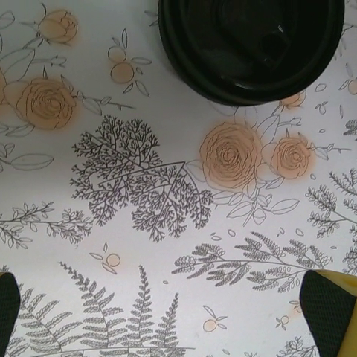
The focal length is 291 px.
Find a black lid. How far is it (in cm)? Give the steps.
Location: (251, 45)
Opposite edges: (166, 52), (334, 52)
Span in pixels = 334 - 166 = 168 px
Real span ~ 8.4 cm
Distance from the camera = focal length * real span / span in pixels = 291 * 8.4 / 168 = 14.6 cm
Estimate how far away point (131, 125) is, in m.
0.159
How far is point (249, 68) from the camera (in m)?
0.152
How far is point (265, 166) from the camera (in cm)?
17.8
